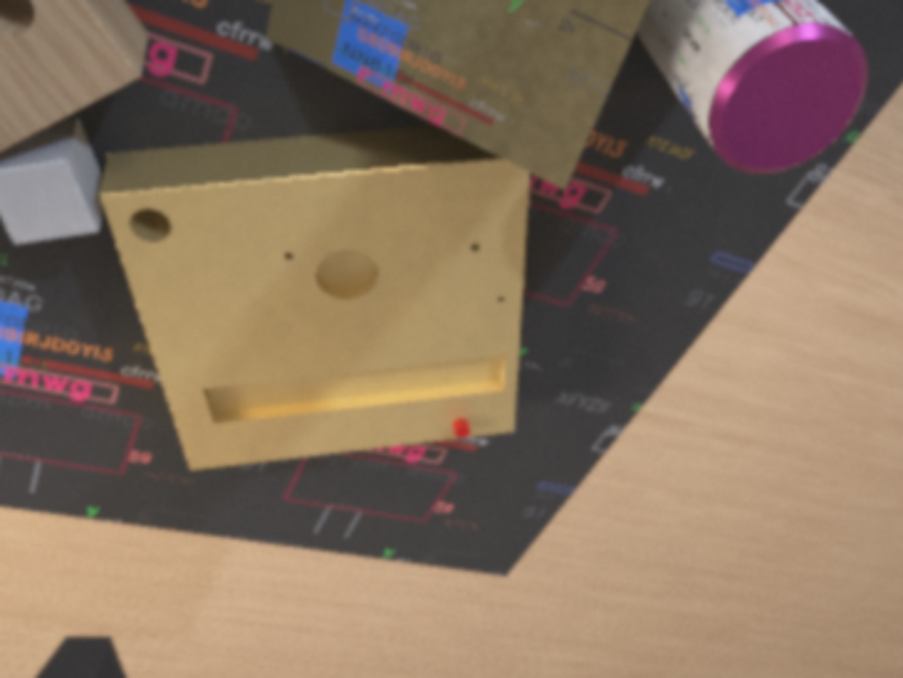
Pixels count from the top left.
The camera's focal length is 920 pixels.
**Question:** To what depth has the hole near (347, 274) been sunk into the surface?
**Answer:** 1.0 centimeters

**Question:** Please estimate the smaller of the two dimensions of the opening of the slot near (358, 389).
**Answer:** 3.1 centimeters

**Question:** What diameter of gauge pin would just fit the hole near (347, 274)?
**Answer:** 3.4 centimeters

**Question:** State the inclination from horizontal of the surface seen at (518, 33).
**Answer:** 33°

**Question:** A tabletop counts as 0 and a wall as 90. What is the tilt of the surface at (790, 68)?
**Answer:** 0°

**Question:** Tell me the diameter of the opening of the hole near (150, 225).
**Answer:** 2.1 centimeters

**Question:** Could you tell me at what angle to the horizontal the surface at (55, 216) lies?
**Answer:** 0°

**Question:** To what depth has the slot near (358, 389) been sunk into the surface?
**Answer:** 0.9 centimeters

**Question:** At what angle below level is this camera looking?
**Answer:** 47°

